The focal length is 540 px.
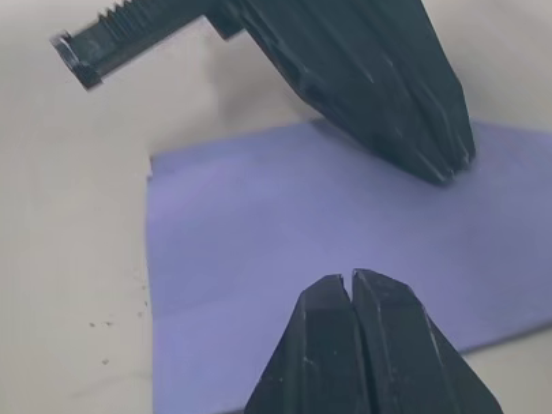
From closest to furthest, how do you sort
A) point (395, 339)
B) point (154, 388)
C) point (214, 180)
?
point (395, 339) < point (154, 388) < point (214, 180)

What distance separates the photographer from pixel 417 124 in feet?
0.387

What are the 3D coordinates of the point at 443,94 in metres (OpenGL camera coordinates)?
(0.037, 0.025, -0.117)

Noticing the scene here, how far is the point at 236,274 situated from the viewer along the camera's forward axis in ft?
0.403

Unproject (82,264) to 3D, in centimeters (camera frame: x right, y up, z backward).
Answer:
(-5.0, -1.5, -13.9)

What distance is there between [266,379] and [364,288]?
0.021 meters

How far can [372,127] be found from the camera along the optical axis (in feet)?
0.393

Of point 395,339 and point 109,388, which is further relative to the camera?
point 109,388

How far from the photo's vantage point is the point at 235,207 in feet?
0.453

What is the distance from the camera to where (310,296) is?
0.269 feet

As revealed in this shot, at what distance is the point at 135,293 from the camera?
0.127 m

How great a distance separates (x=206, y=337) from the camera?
0.112 metres

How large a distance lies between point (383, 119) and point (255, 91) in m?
0.064

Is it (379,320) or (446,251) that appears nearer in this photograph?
(379,320)

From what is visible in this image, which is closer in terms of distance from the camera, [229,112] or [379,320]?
[379,320]

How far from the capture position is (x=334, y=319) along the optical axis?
0.074 m

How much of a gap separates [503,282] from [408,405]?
5.5 cm

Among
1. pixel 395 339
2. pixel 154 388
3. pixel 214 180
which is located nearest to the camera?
pixel 395 339

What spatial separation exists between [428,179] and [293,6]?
5.1cm

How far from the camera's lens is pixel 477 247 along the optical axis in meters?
0.110

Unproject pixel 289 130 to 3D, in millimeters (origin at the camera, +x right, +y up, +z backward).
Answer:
(4, 22, -155)

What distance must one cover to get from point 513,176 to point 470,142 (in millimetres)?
14

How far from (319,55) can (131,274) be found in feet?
0.226
